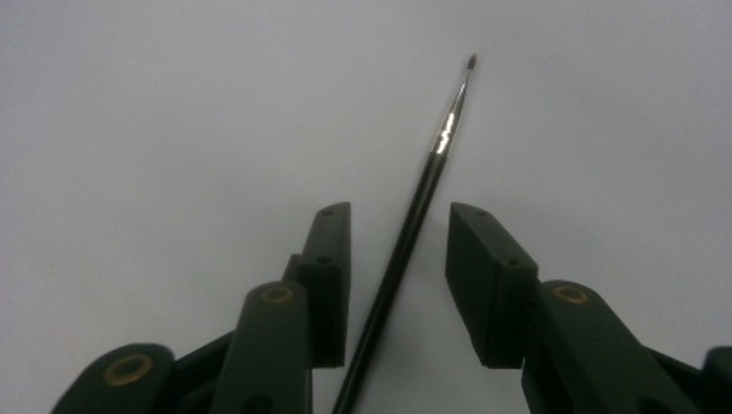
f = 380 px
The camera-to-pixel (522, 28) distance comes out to 13.2 centimeters.
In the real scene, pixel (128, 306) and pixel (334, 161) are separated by 9.1 centimeters, point to point.
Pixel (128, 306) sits 13.4 centimeters from the camera.
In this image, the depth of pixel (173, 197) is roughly 13.6 centimeters.
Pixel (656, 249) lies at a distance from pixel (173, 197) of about 16.7 centimeters.
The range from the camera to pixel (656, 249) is 12.3 centimeters.
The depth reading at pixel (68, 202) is 13.9 centimeters.
